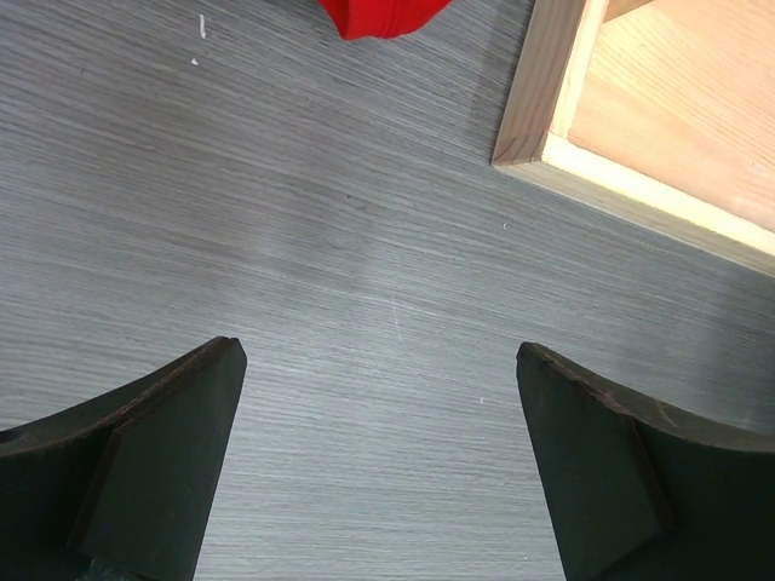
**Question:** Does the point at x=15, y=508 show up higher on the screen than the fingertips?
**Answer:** no

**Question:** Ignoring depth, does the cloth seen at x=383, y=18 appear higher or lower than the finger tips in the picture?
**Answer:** higher

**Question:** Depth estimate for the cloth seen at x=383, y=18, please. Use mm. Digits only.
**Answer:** 208

